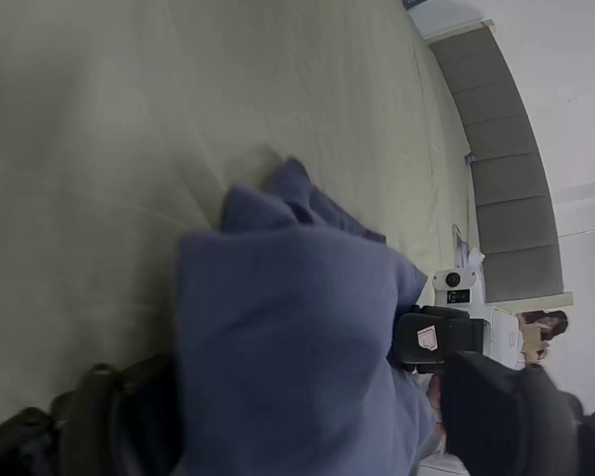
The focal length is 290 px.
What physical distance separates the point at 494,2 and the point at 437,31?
0.313 m

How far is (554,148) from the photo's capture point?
4.181ft

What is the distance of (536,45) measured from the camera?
937mm

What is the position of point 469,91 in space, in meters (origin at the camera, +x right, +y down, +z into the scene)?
(0.655, -0.561, 0.910)

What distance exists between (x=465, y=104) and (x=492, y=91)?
0.130 metres

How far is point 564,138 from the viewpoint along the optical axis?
121.5 cm

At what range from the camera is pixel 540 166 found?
0.756m

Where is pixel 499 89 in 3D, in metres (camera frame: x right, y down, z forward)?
(0.761, -0.561, 0.846)

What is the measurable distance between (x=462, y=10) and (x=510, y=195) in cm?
85.2

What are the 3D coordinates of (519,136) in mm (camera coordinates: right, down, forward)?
(777, -351, 799)

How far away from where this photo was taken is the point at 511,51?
103.7 centimetres

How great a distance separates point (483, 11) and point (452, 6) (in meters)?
0.157

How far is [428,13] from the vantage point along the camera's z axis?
3.087 ft

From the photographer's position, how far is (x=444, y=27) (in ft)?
3.286

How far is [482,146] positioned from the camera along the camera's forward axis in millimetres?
868

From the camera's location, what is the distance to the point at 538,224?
2.463 feet

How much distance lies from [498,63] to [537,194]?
1.851ft
